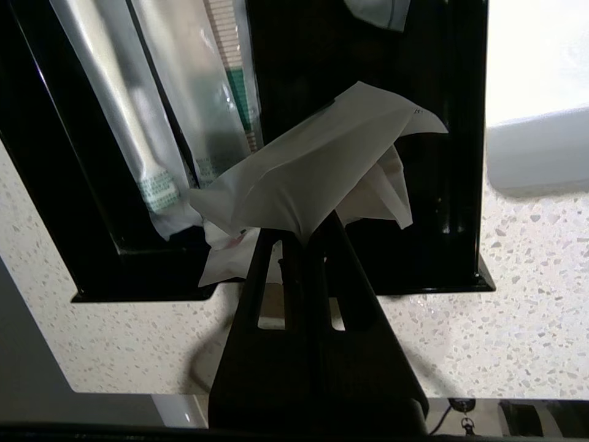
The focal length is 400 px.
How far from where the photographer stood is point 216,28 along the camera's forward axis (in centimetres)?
18.1

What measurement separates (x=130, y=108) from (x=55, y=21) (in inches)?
2.46

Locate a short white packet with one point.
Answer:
(314, 178)

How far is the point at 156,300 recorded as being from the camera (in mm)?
204

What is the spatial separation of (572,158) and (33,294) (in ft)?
1.10

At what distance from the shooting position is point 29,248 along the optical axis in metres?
0.26

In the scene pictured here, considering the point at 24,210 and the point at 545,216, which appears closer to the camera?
the point at 545,216

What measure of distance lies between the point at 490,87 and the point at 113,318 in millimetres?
266

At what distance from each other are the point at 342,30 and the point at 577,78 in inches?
4.06

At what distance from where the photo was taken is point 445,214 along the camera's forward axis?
200 mm

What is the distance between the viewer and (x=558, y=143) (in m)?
0.19

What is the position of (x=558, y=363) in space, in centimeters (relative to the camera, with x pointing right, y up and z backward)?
(14.8, -8.1, -23.5)

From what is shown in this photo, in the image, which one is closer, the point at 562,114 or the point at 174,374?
the point at 562,114

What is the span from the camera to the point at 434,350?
0.25m

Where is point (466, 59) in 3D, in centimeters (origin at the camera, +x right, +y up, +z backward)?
(6.4, 6.1, -15.6)

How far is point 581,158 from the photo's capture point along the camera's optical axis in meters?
0.19

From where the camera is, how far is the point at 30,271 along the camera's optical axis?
0.26m

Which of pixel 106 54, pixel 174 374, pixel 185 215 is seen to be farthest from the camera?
pixel 174 374
